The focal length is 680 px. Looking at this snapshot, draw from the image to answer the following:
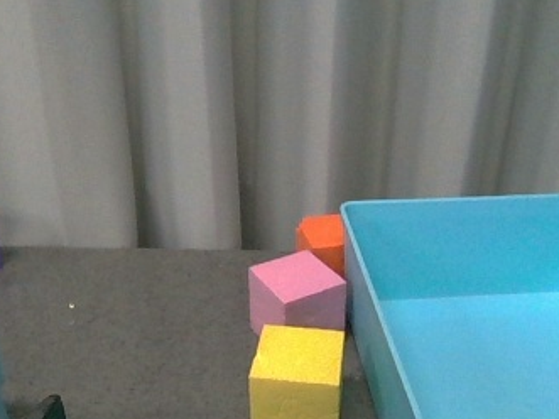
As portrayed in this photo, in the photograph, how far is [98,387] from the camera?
0.517 meters

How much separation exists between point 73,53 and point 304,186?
0.863 ft

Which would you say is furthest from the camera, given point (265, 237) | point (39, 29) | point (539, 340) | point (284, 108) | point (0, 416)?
point (265, 237)

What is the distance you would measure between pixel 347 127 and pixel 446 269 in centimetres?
17.8

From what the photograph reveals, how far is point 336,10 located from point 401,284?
0.842 feet

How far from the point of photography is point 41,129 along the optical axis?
2.180 ft

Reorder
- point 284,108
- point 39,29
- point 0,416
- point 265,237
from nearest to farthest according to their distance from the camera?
point 0,416, point 39,29, point 284,108, point 265,237

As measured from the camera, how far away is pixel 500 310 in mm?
608

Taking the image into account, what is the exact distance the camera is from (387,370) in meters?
0.422

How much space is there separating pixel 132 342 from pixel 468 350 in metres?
0.284

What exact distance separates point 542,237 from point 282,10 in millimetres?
321

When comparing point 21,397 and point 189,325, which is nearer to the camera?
point 21,397

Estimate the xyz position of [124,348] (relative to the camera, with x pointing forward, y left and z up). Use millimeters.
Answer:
(562, 132, -118)

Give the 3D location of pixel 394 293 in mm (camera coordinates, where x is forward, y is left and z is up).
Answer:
(623, -107, -78)

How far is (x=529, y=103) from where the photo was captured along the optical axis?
693mm

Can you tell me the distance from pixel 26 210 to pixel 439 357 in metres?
0.452

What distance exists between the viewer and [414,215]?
595mm

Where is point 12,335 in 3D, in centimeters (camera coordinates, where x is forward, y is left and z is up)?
(57.7, 23.3, -11.0)

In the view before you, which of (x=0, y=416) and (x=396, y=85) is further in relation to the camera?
(x=396, y=85)

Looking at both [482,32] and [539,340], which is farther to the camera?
[482,32]

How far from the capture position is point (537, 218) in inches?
23.91

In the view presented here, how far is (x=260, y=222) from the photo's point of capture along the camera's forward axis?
75.7cm

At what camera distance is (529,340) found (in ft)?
1.860
